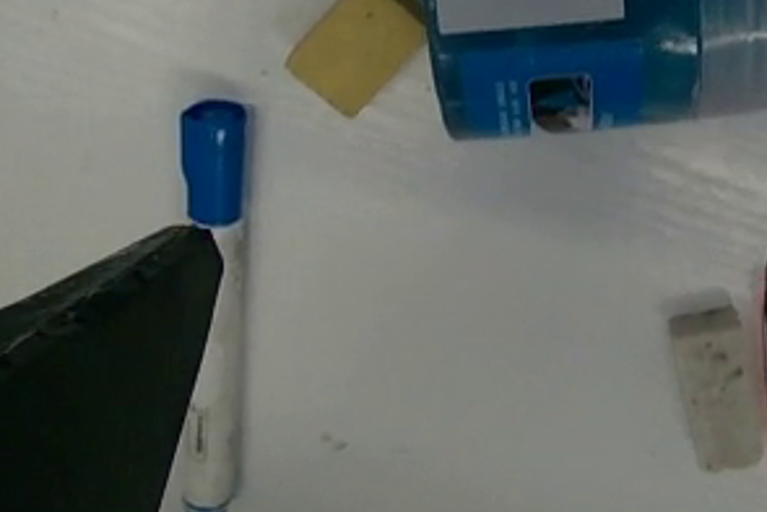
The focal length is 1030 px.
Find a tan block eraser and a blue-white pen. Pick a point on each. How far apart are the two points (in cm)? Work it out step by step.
Tan block eraser: at (373, 32), depth ≈ 24.9 cm
Blue-white pen: at (217, 128), depth ≈ 25.8 cm
Difference across the image ≈ 4.7 cm
Depth difference = 25.8 − 24.9 = 0.9 cm
Total distance = √(difference across the image² + depth difference²) = √(4.7² + 0.9²) = 4.8 cm
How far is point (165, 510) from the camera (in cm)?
33.2
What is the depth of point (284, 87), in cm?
26.5
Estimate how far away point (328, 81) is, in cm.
25.4
